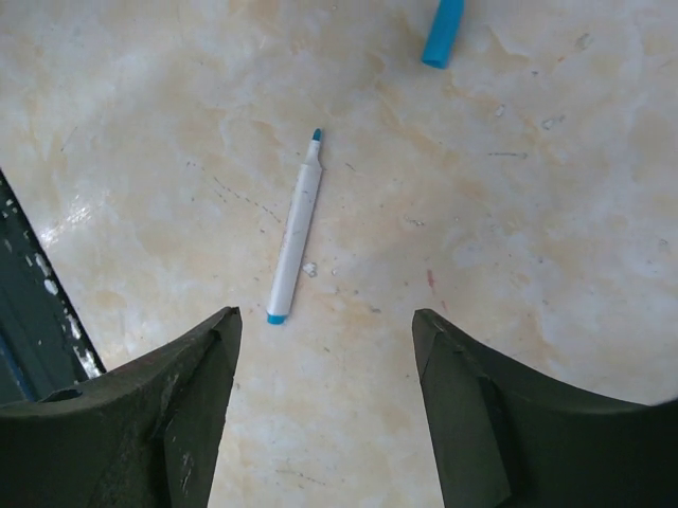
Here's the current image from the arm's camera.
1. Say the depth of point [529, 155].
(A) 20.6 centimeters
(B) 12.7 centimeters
A
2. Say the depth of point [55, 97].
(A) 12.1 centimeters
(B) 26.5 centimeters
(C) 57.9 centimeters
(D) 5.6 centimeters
B
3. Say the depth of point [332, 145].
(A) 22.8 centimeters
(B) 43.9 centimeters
A
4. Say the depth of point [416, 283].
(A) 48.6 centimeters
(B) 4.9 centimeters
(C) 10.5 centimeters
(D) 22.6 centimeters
D
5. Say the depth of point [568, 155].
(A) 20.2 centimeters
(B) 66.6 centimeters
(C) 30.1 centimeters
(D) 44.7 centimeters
A
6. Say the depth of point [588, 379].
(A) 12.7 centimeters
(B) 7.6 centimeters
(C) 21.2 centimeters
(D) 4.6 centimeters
C
